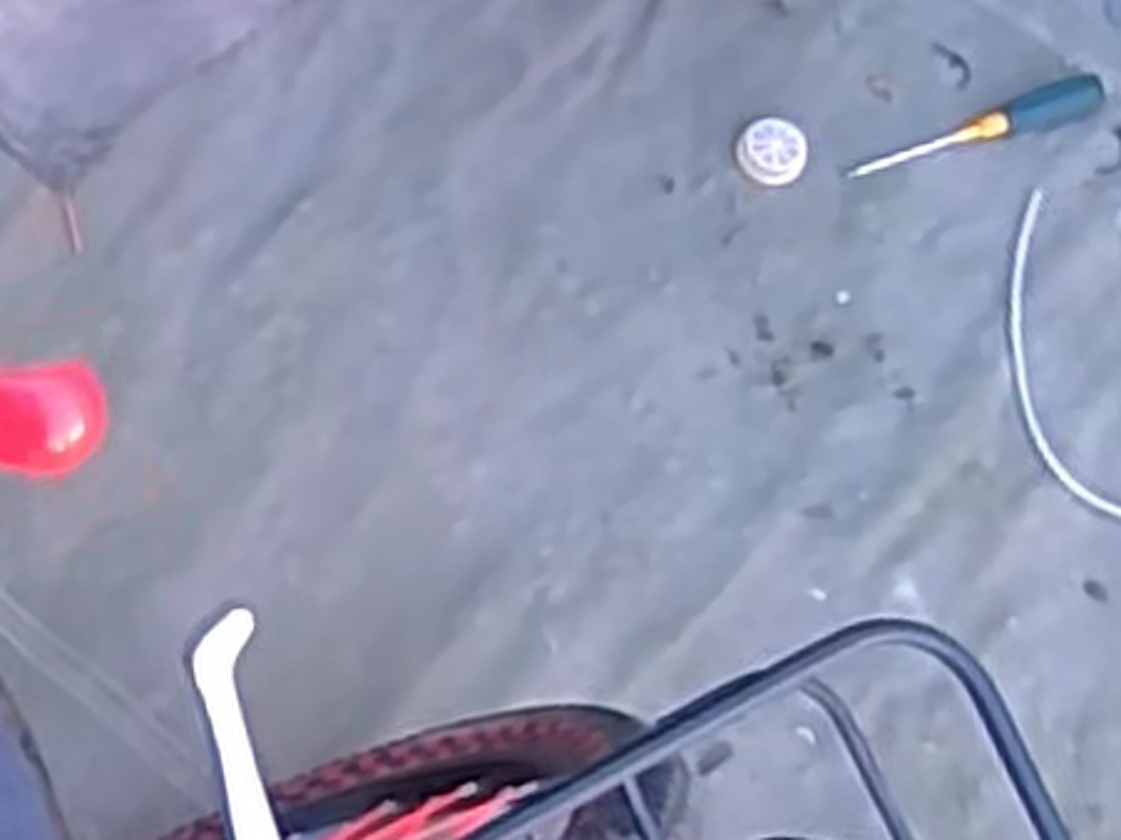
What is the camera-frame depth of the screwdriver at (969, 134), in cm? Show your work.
Edge pixels: (847, 172), (1105, 94)
True size across the view ≈ 20.6 cm
Size in the image = √((1105 − 847)² + (172 − 94)²) = 270 px
Focal length ≈ 1710 px
Depth = focal length × true size / size in the image = 1710 × 20.6 / 270 = 130.5 cm
